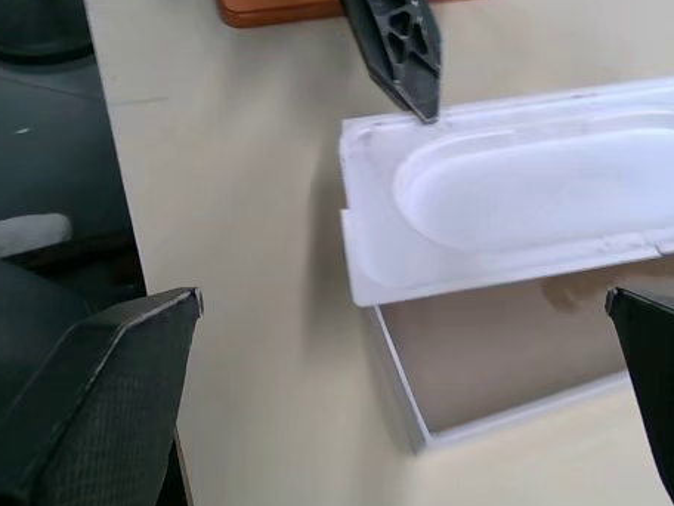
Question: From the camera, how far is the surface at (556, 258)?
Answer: About 6.7 inches.

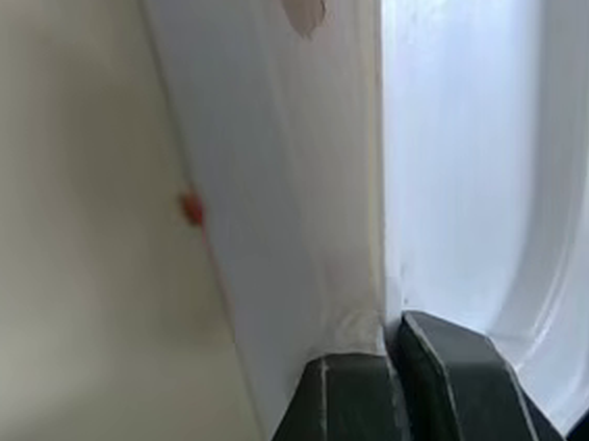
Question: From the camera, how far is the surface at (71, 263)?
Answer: About 4.5 inches.

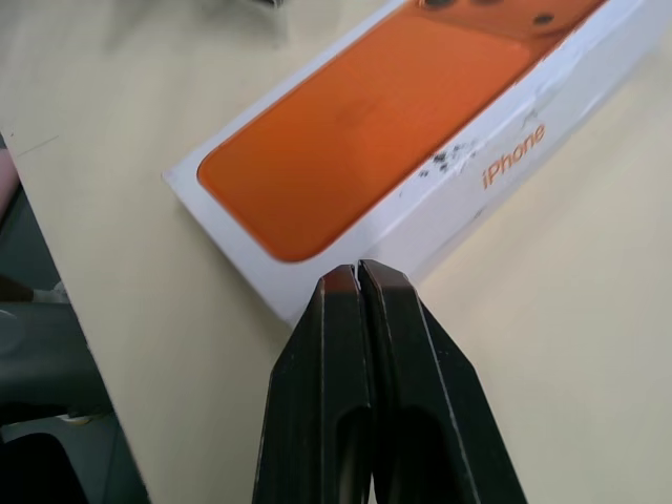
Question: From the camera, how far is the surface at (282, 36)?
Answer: About 8.9 inches.

